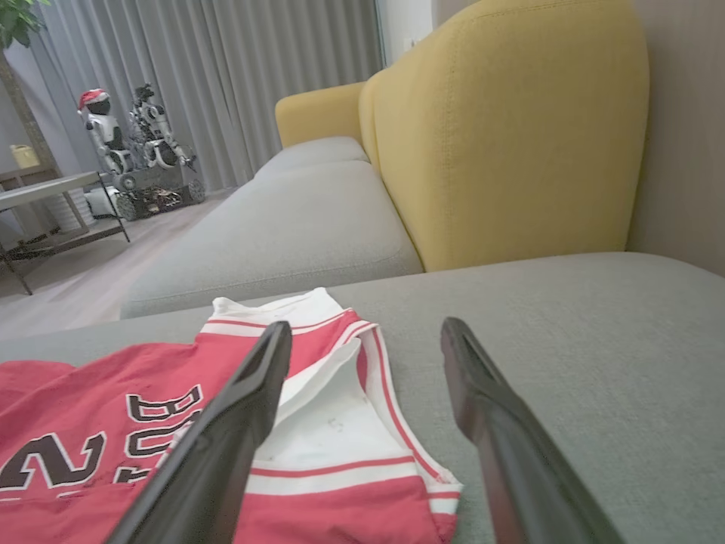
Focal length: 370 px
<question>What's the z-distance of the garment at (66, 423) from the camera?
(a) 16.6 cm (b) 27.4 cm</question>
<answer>b</answer>
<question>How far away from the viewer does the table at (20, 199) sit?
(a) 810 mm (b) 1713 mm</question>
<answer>b</answer>
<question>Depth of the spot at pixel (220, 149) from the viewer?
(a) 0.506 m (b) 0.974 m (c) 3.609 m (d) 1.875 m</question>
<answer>c</answer>
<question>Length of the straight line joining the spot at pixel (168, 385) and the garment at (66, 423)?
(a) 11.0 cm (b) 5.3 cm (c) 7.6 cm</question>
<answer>c</answer>
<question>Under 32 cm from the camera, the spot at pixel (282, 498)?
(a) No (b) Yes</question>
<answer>b</answer>
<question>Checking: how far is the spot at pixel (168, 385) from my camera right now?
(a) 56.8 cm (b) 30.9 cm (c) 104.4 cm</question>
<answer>b</answer>
